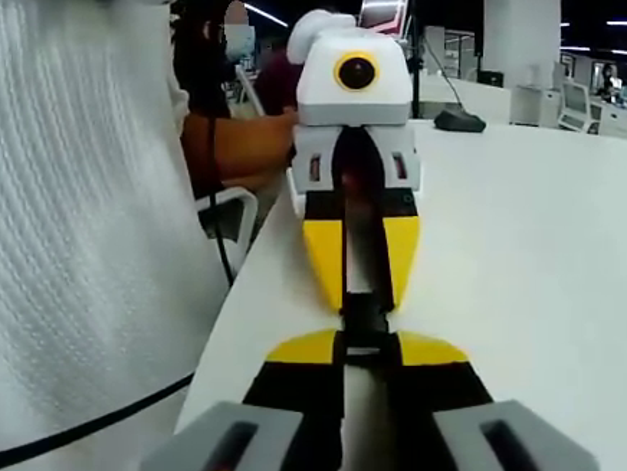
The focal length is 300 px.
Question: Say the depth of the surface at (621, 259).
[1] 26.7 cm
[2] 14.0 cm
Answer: [2] 14.0 cm

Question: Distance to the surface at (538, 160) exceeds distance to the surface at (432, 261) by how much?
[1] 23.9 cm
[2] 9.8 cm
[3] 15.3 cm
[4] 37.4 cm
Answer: [3] 15.3 cm

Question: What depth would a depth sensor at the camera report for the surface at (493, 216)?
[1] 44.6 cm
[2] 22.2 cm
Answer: [2] 22.2 cm

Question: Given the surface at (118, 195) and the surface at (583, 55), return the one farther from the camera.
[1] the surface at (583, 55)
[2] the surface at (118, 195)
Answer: [1] the surface at (583, 55)

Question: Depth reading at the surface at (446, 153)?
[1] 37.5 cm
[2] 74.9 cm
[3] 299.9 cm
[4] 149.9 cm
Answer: [1] 37.5 cm

